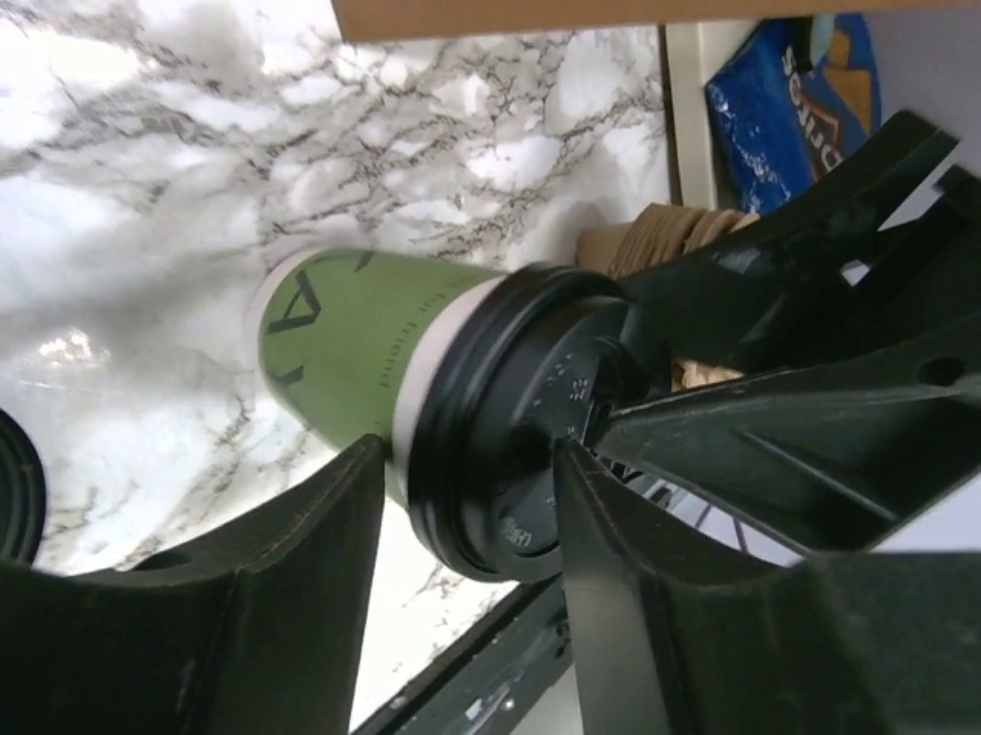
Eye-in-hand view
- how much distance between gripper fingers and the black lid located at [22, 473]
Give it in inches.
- roughly 4.4 in
